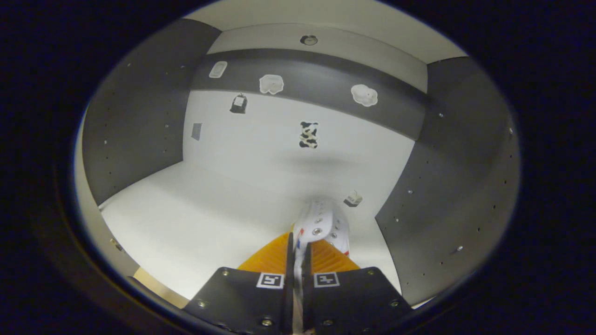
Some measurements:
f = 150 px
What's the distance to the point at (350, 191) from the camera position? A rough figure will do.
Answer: Approximately 12 in.
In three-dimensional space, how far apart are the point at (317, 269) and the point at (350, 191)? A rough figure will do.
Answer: Approximately 10 in.
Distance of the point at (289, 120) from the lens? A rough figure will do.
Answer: Approximately 10 in.
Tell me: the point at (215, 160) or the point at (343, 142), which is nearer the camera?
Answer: The point at (343, 142).
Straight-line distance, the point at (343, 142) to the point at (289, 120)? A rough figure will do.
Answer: Approximately 4 in.
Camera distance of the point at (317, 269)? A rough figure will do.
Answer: Approximately 3 in.
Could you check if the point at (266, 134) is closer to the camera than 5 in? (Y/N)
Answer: N.
